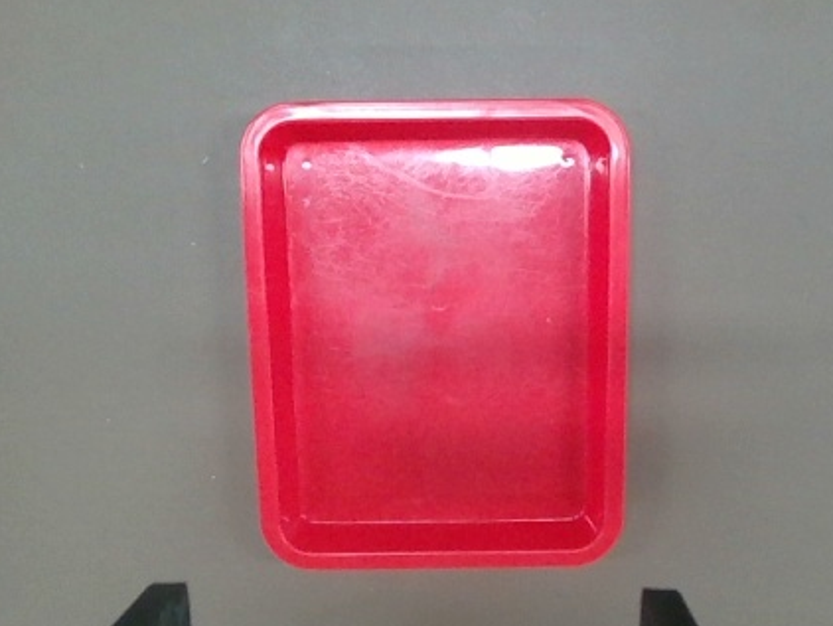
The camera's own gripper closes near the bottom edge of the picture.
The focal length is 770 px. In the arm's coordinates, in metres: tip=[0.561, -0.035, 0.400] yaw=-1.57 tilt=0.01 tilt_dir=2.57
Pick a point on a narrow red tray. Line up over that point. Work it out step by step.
Narrow red tray: pixel (433, 330)
Where the gripper would land: (455, 341)
Offset right in the image ≈ -0.016 m
Offset up in the image ≈ 0.008 m
Image right, in the arm's axes = (cos(yaw), sin(yaw)) = (cos(-1.57), sin(-1.57)) = (0.001, -1.000)
Image up, in the arm's axes = (-sin(yaw), cos(yaw)) = (1.000, 0.001)
Move = offset right * image right + offset up * image up = -0.016 * (0.001, -1.000) + 0.008 * (1.000, 0.001) = (0.008, 0.016) m
New position = tip + move = (0.561, -0.035) + (0.008, 0.016) = (0.569, -0.019) m
Distance to move = sqrt(0.008^2 + 0.016^2) = 0.018 m
Lined up before moving (within 0.02 m)? 0.018 < 0.02, so yes
